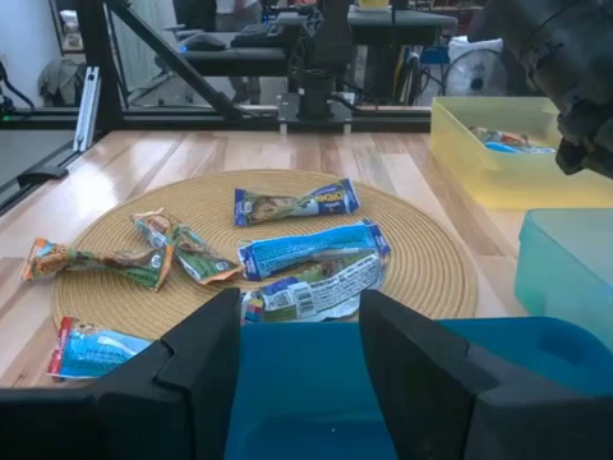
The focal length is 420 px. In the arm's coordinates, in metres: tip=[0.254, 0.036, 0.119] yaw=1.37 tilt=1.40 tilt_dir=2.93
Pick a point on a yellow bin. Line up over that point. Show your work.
Yellow bin: pixel (517, 180)
Going straight down, the gripper lands: below the picture
Offset right in the picture ≈ 0.270 m
Offset up in the picture ≈ 0.331 m
Picture right, in the arm's axes = (cos(yaw), sin(yaw)) = (cos(1.37), sin(1.37)) = (0.199, 0.980)
Picture up, in the arm's axes = (-sin(yaw), cos(yaw)) = (-0.980, 0.199)
Move = offset right × picture right + offset up × picture up = 0.270 × (0.199, 0.980) + 0.331 × (-0.980, 0.199) = (-0.271, 0.330) m
Target = tip + move = (0.254, 0.036) + (-0.271, 0.330) = (-0.017, 0.366) m
Distance to move = √((-0.271)² + 0.330²) = 0.427 m
Lined up to begin with (within 0.02 m)? 0.427 ≥ 0.02, so no
